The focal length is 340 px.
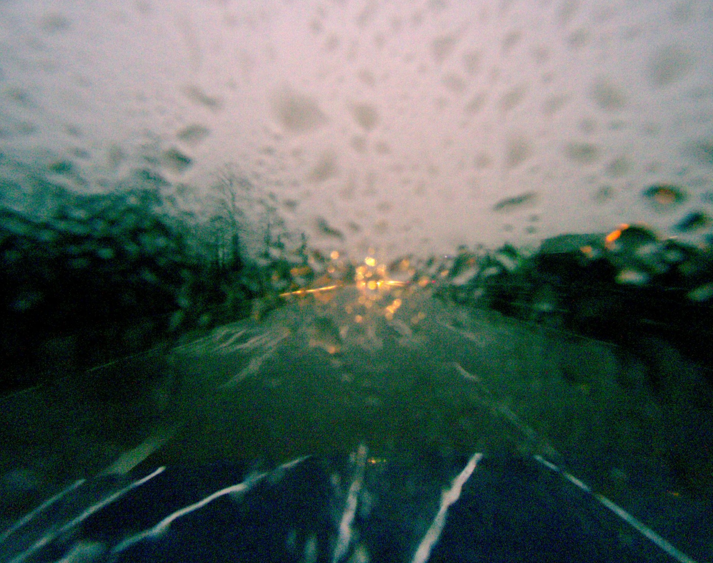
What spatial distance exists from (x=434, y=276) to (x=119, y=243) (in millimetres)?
63344

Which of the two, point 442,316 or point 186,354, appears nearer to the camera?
point 186,354

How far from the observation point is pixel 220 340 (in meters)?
10.7

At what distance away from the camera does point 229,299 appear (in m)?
33.0

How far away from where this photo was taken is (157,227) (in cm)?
1276

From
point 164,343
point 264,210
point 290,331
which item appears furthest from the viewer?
point 264,210

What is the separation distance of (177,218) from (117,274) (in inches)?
1259

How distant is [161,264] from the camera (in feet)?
42.1

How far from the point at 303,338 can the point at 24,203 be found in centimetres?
3999

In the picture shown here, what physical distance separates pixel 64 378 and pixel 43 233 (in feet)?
156

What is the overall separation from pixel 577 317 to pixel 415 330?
5.52 m

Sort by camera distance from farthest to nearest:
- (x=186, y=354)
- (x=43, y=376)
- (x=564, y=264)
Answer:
(x=564, y=264)
(x=186, y=354)
(x=43, y=376)

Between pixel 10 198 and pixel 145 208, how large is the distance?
27284 millimetres

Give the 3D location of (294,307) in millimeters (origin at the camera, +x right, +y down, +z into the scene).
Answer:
(-4248, 1798, 23501)

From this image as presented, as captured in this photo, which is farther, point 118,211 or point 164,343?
point 118,211

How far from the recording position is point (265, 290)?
131 ft

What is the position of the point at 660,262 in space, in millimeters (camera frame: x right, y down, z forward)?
(21213, -1338, 23102)

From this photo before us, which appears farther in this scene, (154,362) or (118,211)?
(118,211)

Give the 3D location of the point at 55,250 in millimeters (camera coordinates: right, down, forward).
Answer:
(-35416, -3634, 41030)

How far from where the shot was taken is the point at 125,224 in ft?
42.2

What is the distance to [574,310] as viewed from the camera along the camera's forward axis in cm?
996

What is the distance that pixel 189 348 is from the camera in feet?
31.4

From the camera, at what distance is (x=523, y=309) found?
1408 cm
